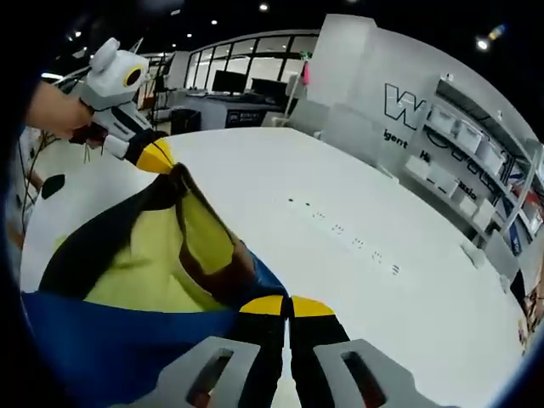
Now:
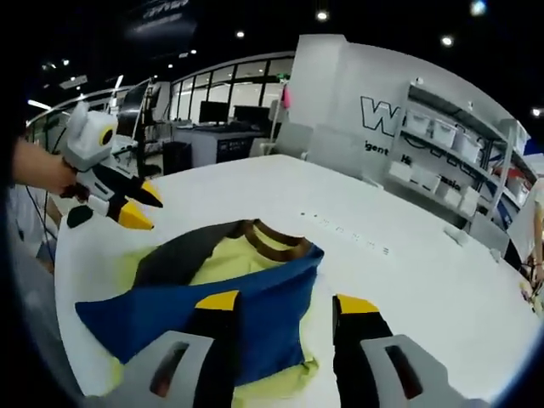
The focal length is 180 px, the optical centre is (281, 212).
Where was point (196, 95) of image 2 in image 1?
[214, 66]
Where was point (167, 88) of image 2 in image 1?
[186, 58]
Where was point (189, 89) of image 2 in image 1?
[207, 60]
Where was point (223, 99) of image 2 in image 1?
[241, 71]
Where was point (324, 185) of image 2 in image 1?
[330, 167]
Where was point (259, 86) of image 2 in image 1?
[280, 61]
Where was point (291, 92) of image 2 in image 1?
[312, 69]
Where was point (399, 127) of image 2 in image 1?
[423, 121]
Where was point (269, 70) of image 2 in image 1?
[291, 47]
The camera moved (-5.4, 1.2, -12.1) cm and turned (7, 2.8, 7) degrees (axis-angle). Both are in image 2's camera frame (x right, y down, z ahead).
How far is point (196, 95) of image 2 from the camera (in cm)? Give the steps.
Match in image 1: (214, 66)
Lens distortion: too large to triangulate
Depth by eye ≈ 435.8 cm
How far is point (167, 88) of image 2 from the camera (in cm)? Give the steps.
Match in image 1: (186, 58)
Lens distortion: too large to triangulate
Depth by eye ≈ 439.1 cm
